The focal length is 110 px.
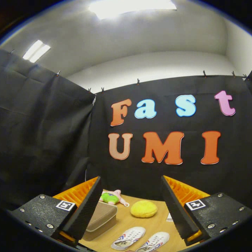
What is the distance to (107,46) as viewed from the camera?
2.04 metres

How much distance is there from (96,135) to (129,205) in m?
0.98

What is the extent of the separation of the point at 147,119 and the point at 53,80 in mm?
1213

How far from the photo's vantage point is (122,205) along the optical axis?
2.074 feet

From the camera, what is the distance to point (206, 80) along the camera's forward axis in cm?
88.6

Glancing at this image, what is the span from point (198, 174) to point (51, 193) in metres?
1.38

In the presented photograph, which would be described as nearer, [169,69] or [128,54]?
[169,69]

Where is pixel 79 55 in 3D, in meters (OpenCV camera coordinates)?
(-1.255, -2.118, 2.286)

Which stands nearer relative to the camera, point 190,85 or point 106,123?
point 190,85

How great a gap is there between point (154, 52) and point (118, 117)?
7.169 ft

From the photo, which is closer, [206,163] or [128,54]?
[206,163]

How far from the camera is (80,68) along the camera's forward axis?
111.33 inches

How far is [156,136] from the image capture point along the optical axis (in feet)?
3.27

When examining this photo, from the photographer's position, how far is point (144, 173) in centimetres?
93.0

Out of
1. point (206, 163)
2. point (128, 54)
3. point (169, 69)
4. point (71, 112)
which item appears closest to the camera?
point (206, 163)

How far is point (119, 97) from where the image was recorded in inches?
56.85

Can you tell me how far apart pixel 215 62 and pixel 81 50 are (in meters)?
3.03

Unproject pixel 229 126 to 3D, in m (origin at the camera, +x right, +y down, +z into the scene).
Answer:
(0.843, -0.011, 0.662)

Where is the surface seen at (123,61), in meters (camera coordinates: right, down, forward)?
(-0.074, -1.814, 2.415)

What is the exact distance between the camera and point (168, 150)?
0.89 m

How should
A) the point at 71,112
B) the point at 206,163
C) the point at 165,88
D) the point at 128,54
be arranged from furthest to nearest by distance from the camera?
the point at 128,54, the point at 71,112, the point at 165,88, the point at 206,163

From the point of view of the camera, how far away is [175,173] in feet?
2.59

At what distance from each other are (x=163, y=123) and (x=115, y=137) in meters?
0.54
